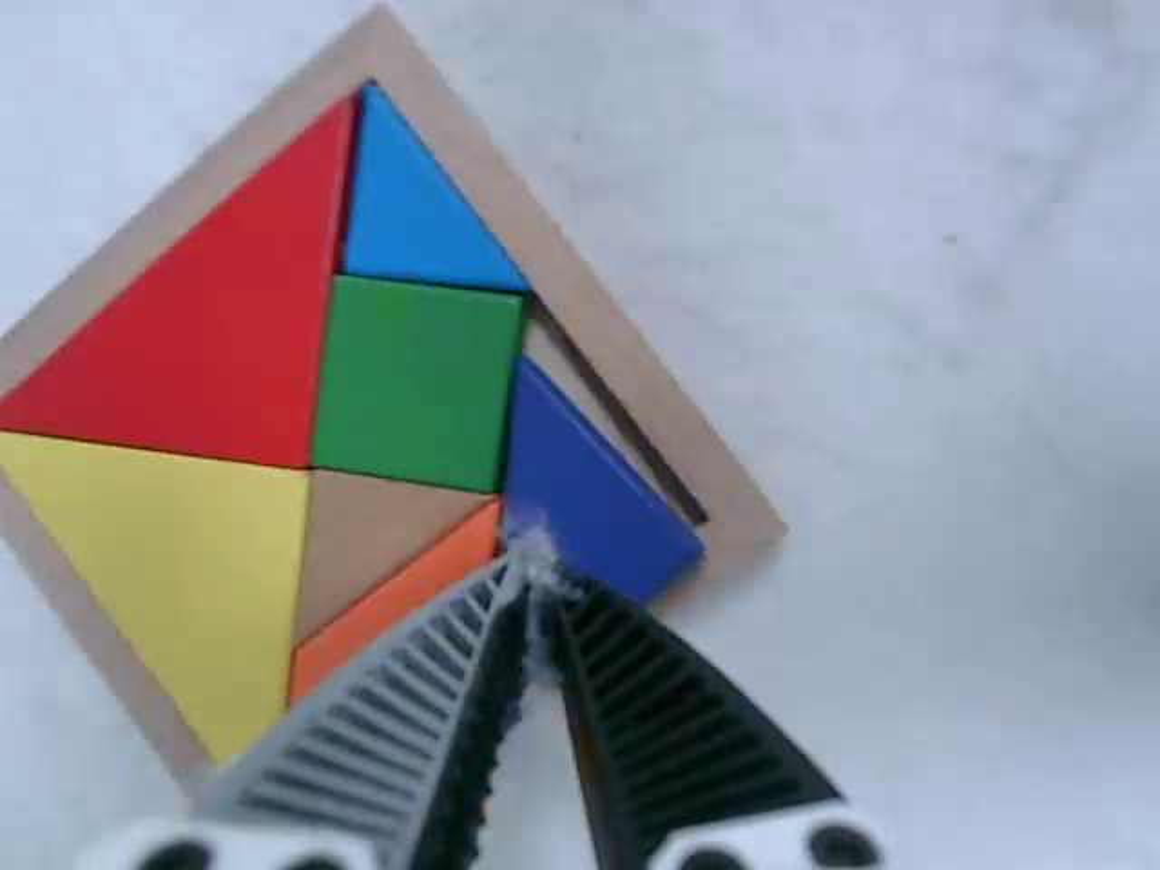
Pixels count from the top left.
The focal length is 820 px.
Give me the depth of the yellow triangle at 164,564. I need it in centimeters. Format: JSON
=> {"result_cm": 15.4}
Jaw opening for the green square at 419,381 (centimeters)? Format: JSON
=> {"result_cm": 3.5}
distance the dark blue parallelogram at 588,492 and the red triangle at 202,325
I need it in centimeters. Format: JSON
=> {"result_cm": 7.7}
